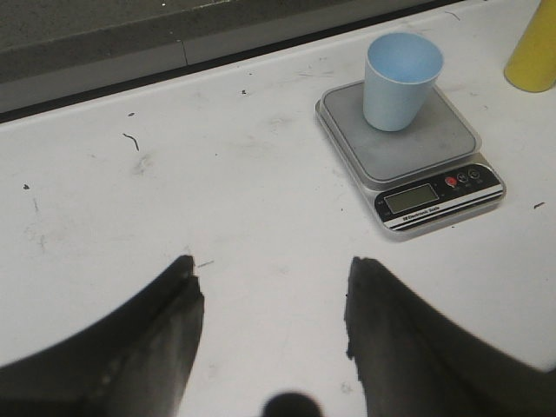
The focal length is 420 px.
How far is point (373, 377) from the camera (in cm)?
10.1
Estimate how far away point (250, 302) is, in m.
0.41
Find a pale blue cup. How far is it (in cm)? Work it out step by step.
Pixel: (404, 61)
Edges: (365, 65), (426, 96)
Size in pixels = √((426 - 365)² + (96 - 65)²) = 68 px
Real size ≈ 6.8 cm
Depth = focal length × real size / size in pixels = 420 × 6.8 / 68 = 42.0 cm
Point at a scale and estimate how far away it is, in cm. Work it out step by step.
Pixel: (423, 178)
Edges: (355, 181), (463, 119)
Size in pixels = √((463 - 355)² + (181 - 119)²) = 125 px
Real size ≈ 14.7 cm
Depth = focal length × real size / size in pixels = 420 × 14.7 / 125 = 49.4 cm
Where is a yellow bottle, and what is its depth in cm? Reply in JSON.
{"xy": [530, 69], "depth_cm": 54.1}
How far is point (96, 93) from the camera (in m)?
0.56
